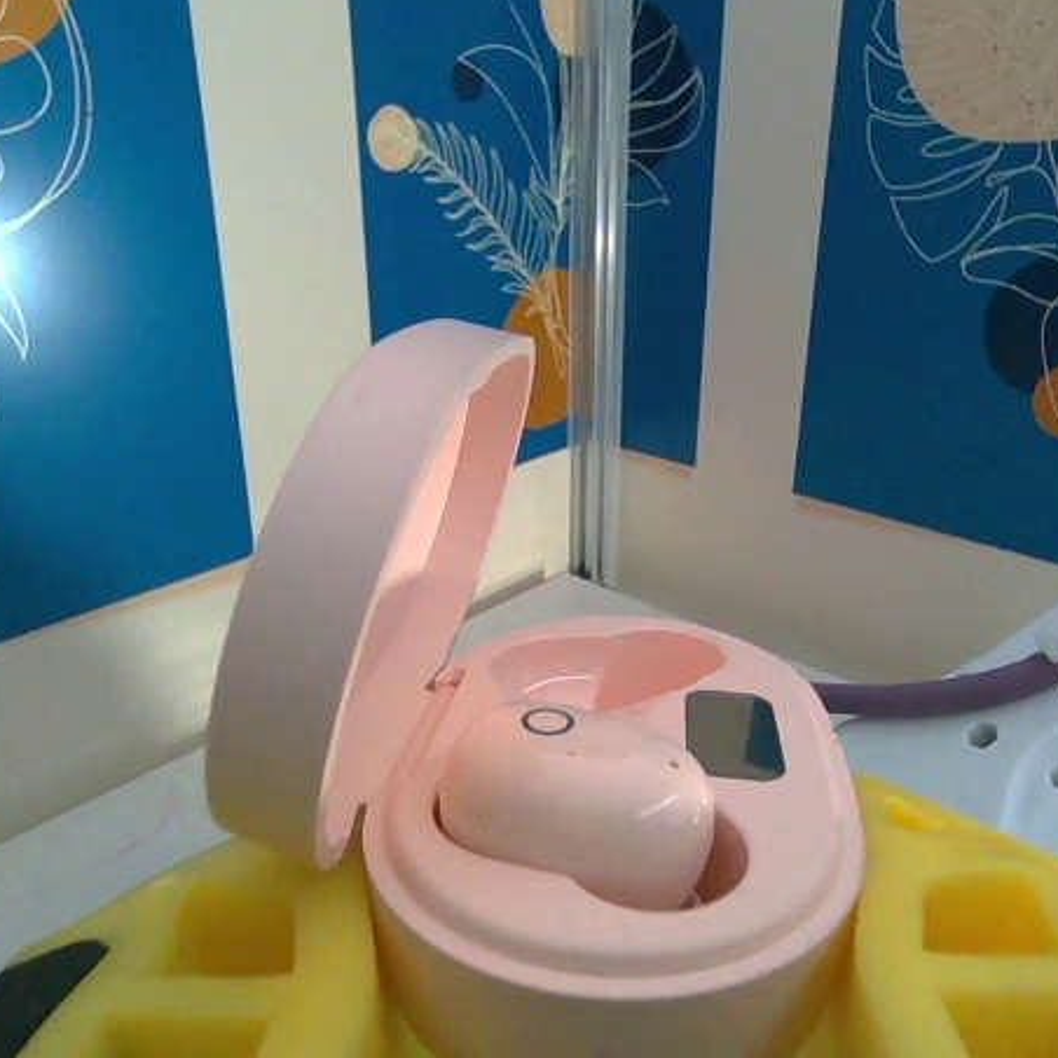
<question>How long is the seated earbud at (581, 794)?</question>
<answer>Approximately 0.021 m.</answer>
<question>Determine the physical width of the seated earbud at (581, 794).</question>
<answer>Approximately 0.013 m.</answer>
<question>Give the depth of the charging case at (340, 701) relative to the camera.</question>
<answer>Approximately 0.061 m.</answer>
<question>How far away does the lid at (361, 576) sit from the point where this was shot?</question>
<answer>Approximately 0.060 m.</answer>
